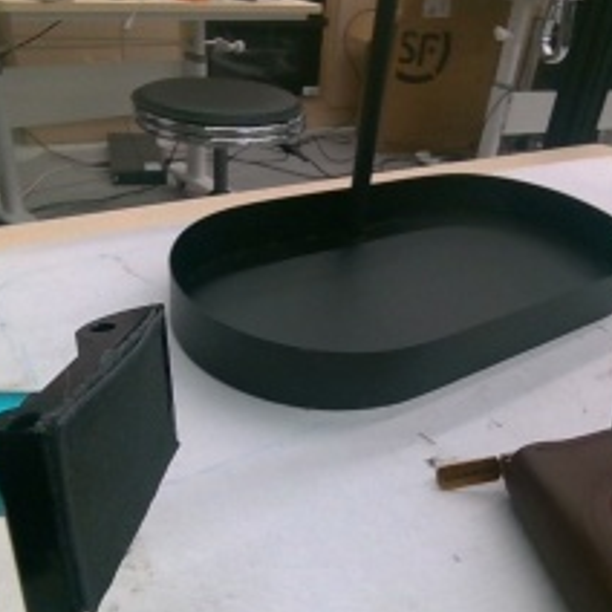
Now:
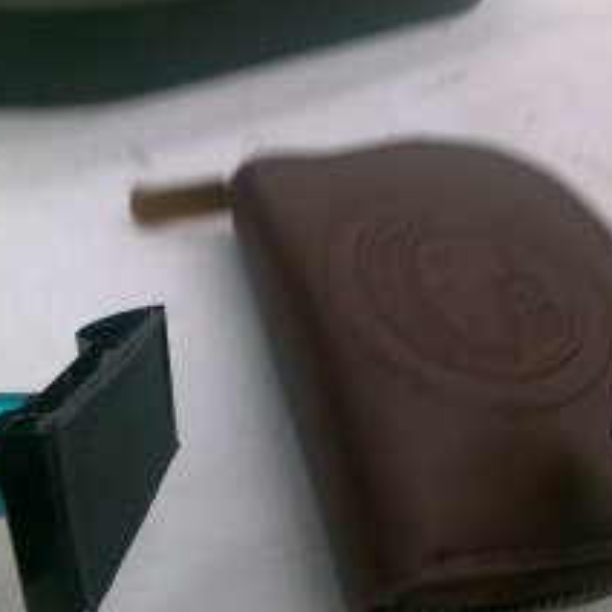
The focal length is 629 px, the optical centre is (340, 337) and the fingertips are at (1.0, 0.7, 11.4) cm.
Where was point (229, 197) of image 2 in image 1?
[503, 471]
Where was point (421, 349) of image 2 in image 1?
out of view
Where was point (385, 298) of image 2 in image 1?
out of view
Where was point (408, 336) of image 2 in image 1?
out of view
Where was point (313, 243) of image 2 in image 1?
[581, 501]
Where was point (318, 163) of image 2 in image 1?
[568, 451]
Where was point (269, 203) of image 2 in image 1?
[542, 474]
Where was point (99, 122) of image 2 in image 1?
[396, 416]
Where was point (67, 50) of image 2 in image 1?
[383, 373]
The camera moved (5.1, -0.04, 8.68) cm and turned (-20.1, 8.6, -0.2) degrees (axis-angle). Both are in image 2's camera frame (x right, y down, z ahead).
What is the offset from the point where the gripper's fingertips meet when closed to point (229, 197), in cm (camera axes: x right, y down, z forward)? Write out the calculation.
Match in image 1: (503, 471)
Lens distortion: small
Corrected for the turn = (503, 471) rotated by (20.1, -8.6, 0.2) degrees = (403, 247)
Disparity in x = 403 - 229 = 174 px
Pixels from centre = 403 - 340 = 63 px
Depth = (focal length * move right - pixels from centre * move ahead) / disparity = (629 * 5.1 - 63 * 8.68) / 174 = (3207.9 - 546.84) / 174 = 2661.06 / 174 = 15.3 cm
Right of the camera = (x - centre x) * depth / focal length = (229 - 340) * 15.3 / 629 = -2.7 cm
Down from the camera = (y - centre y) * depth / focal length = (197 - 337) * 15.3 / 629 = -3.4 cm
From the fingertips = (right, down, depth) - fingertips = (-2.7, -3.4, 15.3) - (1.0, 0.7, 11.4) = (-3.7, -4.1, 3.9) cm
Is that point where the fingertips would close? no
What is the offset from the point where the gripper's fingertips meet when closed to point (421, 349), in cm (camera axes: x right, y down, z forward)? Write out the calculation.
Match in image 1: out of view, so can't triangulate
Depth ~ 10.1 cm
Right of the camera = (x - centre x) * depth / focal length = (421 - 340) * 10.1 / 629 = 1.3 cm
Down from the camera = (y - centre y) * depth / focal length = (349 - 337) * 10.1 / 629 = 0.2 cm
From the fingertips = (right, down, depth) - fingertips = (1.3, 0.2, 10.1) - (1.0, 0.7, 11.4) = (0.3, -0.5, -1.3) cm
Is that point where the fingertips would close? yes
